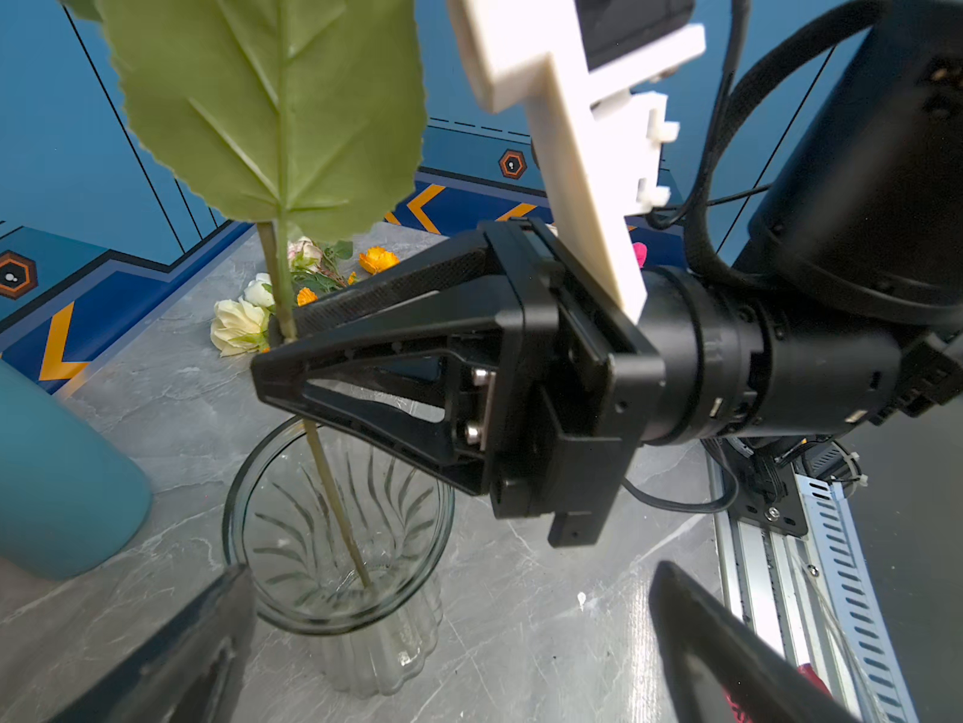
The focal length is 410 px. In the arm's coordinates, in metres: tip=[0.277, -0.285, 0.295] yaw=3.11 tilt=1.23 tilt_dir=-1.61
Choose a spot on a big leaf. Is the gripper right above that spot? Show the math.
Big leaf: at (274, 94)
Going straight down, the gripper lands at: (437, 715)
Error right in the picture ≈ -0.046 m
Error up in the picture ≈ 0.085 m
Picture right, in the arm's axes = (cos(yaw), sin(yaw)) = (cos(3.11), sin(3.11)) = (-1.000, 0.032)
Picture up, in the arm's axes = (-sin(yaw), cos(yaw)) = (-0.032, -1.000)
Move = error right · picture right + error up · picture up = -0.046 · (-1.000, 0.032) + 0.085 · (-0.032, -1.000) = (0.043, -0.086) m
Target = tip + move = (0.277, -0.285) + (0.043, -0.086) = (0.320, -0.371) m
Length of the move = √(0.043² + (-0.086)²) = 0.096 m
Lined up (within 0.02 m)? 0.096 ≥ 0.02, so no
